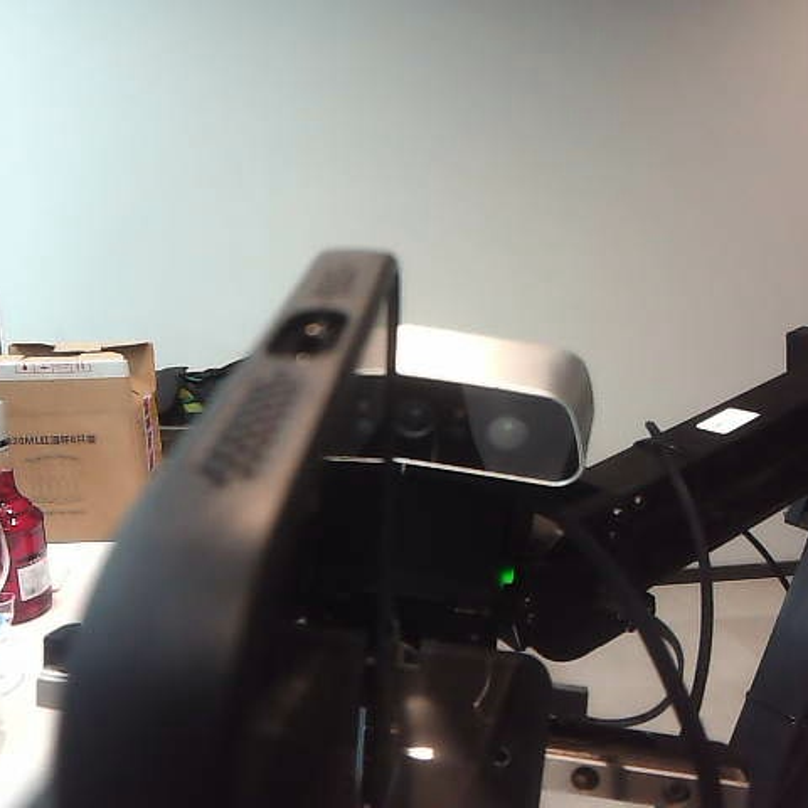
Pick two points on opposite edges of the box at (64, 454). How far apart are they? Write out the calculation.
Real size ≈ 31.0 cm
Opposite edges: (56, 344), (71, 540)
Size in pixels = √((71 − 56)² + (540 − 344)²) = 197 px
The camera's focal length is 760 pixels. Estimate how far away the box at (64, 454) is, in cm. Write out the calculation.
Distance = focal length × real size ÷ size in pixels = 760 × 31.0 ÷ 197 = 119.6 cm
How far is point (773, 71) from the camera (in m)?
1.656
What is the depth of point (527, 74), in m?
1.634
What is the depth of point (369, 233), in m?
1.717
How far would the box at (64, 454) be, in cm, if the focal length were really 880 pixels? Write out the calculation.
Distance = focal length × real size ÷ size in pixels = 880 × 31.0 ÷ 197 = 138.5 cm
